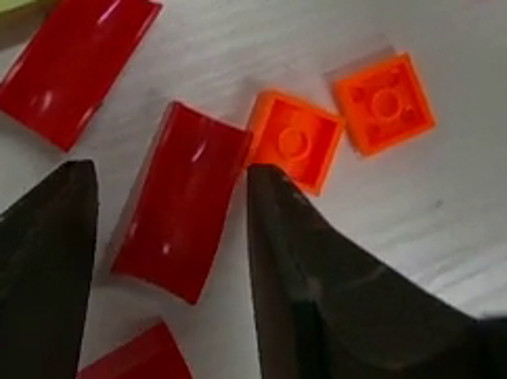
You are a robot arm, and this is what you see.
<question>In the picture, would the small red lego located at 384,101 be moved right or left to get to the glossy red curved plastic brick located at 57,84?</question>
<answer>Left</answer>
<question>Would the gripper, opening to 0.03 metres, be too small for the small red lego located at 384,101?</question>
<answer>No</answer>
